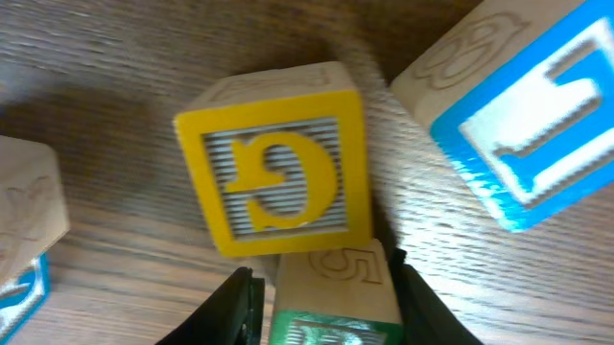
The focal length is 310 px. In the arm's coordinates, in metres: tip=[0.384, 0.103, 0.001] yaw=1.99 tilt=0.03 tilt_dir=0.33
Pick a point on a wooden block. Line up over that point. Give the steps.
Wooden block: at (336, 297)
Spot straight below the gripper: (304, 262)
Offset right in the image: about 0.008 m
Offset up in the image: about 0.015 m, ignoring height (the point only appears below the landing spot because of the viewpoint)
Image right, in the arm's axes = (cos(yaw), sin(yaw)) = (cos(1.99), sin(1.99)) = (-0.407, 0.913)
Image up, in the arm's axes = (-sin(yaw), cos(yaw)) = (-0.913, -0.407)
Move = offset right * image right + offset up * image up = 0.008 * (-0.407, 0.913) + 0.015 * (-0.913, -0.407) = (-0.017, 0.001) m
Target = tip + move = (0.384, 0.103) + (-0.017, 0.001) = (0.367, 0.104) m
Distance to move = sqrt((-0.017)^2 + 0.001^2) = 0.017 m
Lined up before the move (within 0.02 m)? 0.017 < 0.02, so yes
